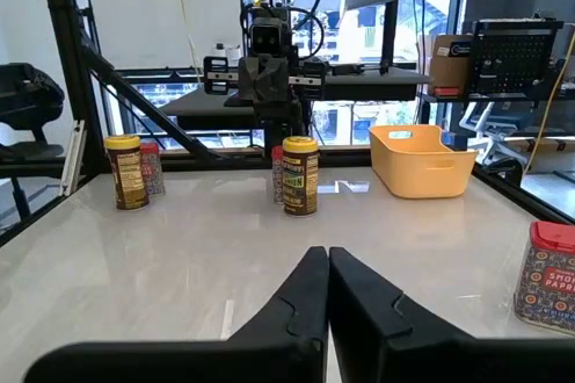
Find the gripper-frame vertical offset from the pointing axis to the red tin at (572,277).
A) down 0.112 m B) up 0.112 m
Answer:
A
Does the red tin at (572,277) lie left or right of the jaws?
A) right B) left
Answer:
A
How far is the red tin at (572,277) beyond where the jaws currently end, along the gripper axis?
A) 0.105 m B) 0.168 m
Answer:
B
